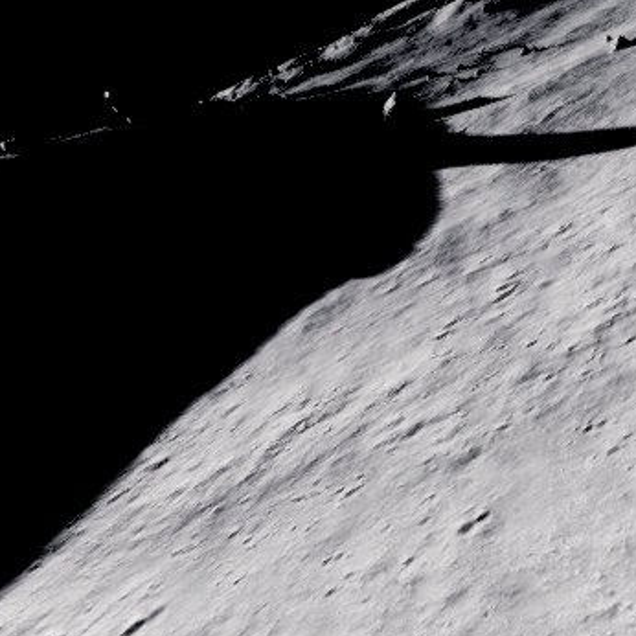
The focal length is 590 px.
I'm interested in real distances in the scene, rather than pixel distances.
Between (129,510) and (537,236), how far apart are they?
74.0 ft

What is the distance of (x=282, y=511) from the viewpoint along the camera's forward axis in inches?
666

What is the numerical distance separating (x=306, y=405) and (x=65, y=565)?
425 inches

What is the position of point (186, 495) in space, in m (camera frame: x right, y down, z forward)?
(-4.87, 6.62, 21.15)

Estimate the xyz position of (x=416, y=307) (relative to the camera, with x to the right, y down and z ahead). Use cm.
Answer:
(450, -34, 2730)

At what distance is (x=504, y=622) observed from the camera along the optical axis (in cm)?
1004

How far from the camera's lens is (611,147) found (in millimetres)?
36174

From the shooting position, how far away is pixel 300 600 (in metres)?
13.1

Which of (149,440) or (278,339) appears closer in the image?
(149,440)

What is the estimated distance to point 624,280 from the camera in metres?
20.8

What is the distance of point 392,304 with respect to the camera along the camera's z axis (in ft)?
95.2

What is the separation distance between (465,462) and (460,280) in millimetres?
14627

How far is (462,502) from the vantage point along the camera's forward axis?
44.4 ft

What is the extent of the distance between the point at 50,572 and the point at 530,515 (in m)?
17.8

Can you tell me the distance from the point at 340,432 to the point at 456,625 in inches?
374

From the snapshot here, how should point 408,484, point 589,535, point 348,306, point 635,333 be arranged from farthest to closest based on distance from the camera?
1. point 348,306
2. point 635,333
3. point 408,484
4. point 589,535

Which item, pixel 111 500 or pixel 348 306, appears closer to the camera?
pixel 111 500

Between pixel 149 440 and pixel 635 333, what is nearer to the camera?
pixel 635 333

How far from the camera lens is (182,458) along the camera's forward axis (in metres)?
24.1

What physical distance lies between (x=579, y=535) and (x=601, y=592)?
1451mm

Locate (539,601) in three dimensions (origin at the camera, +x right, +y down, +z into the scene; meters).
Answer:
(3.92, 5.07, 10.11)

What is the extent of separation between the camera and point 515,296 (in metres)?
23.6

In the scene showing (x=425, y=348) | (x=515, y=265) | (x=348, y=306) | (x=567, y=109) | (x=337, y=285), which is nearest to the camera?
(x=425, y=348)
